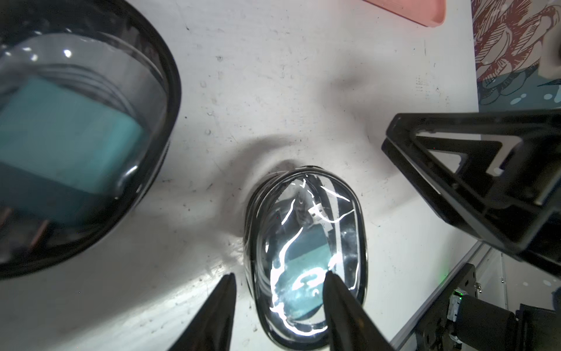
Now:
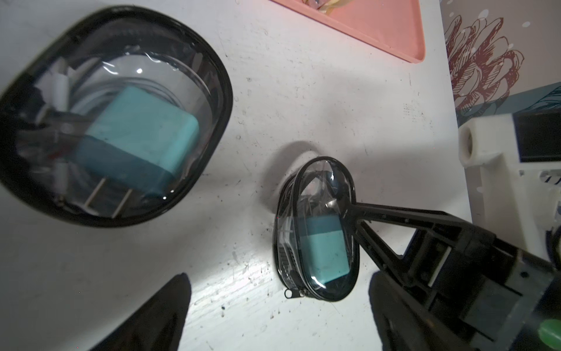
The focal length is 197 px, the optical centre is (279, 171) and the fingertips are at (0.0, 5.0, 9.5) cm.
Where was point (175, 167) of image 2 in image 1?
[102, 186]
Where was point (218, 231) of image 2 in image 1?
[186, 245]
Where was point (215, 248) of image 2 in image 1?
[183, 264]
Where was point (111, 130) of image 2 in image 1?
[4, 143]
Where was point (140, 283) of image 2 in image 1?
[92, 313]
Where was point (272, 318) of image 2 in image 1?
[256, 331]
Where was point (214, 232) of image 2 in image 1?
[181, 247]
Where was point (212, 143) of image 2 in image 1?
[155, 149]
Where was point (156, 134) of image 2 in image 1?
[69, 145]
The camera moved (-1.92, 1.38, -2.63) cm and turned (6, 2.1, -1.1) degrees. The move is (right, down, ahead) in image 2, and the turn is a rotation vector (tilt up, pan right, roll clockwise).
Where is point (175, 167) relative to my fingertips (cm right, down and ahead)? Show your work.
Same point in image 1: (102, 186)
Lens distortion: small
Without the rotation = (102, 186) rotated by (-6, -2.1, 1.1) degrees = (86, 204)
Disparity in x = 86 - 175 = -89 px
Pixels from centre = 86 - 279 = -193 px
Depth = (focal length * move right - pixels from centre * move ahead) / disparity = (197 * (-1.92) - (-193) * (-2.63)) / (-89) = (-378.24 - 507.59) / (-89) = -885.83 / (-89) = 10.0 cm
Right of the camera = (x - centre x) * depth / focal length = (175 - 279) * 10.0 / 197 = -5.3 cm
Down from the camera = (y - centre y) * depth / focal length = (167 - 171) * 10.0 / 197 = -0.2 cm
From the fingertips = (right, down, depth) - fingertips = (-5.3, -0.2, 10.0) - (0.0, 5.0, 9.5) = (-5.3, -5.2, 0.5) cm
Between the fingers? no
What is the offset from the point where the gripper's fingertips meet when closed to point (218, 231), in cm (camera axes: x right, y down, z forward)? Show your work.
Same point in image 1: (186, 245)
Lens distortion: small
Without the rotation = (186, 245) rotated by (-6, -2.1, 1.1) degrees = (171, 269)
Disparity in x = 171 - 218 = -47 px
Pixels from centre = 171 - 279 = -108 px
Depth = (focal length * move right - pixels from centre * move ahead) / disparity = (197 * (-1.92) - (-108) * (-2.63)) / (-47) = (-378.24 - 284.04) / (-47) = -662.28 / (-47) = 14.1 cm
Right of the camera ≈ -4.3 cm
Down from the camera ≈ 4.0 cm
From the fingertips = (right, down, depth) - fingertips = (-4.3, 4.0, 14.1) - (0.0, 5.0, 9.5) = (-4.3, -1.0, 4.6) cm
Between the fingers? no
